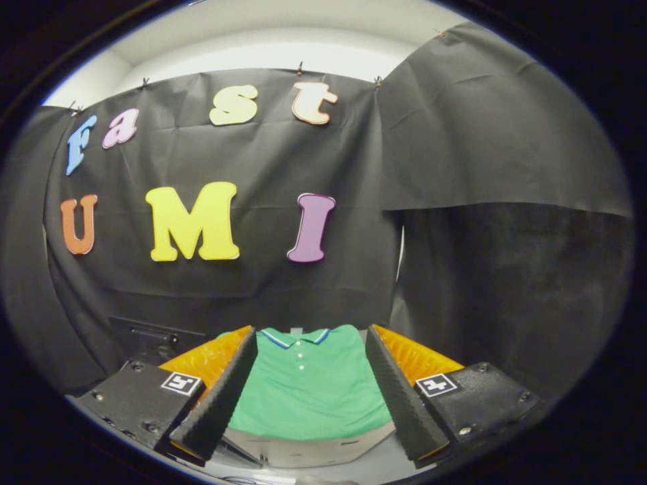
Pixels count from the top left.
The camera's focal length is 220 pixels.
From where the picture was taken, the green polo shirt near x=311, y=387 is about 0.285 metres away.
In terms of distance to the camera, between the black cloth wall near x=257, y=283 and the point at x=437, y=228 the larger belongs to the black cloth wall near x=257, y=283.
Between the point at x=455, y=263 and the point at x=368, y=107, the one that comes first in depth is the point at x=455, y=263.
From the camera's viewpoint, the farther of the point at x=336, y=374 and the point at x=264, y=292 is the point at x=264, y=292.
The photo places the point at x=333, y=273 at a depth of 0.815 metres.
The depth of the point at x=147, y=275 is 0.630 metres.
